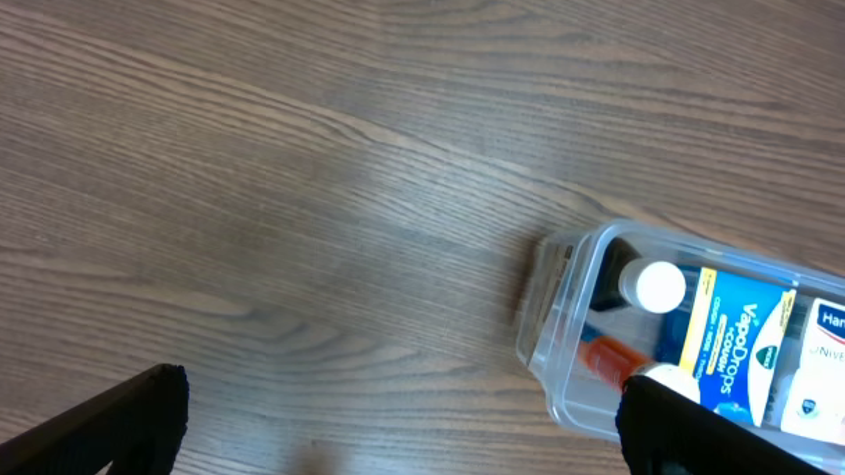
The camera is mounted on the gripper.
Input: Please estimate the fingertips' distance from the container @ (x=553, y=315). [centimetres] Leave out the unit.
Output: 21.7
Input: Give me the fingertip distance to the white cap @ (x=652, y=279). [centimetres] Leave out the unit.
Output: 21.3
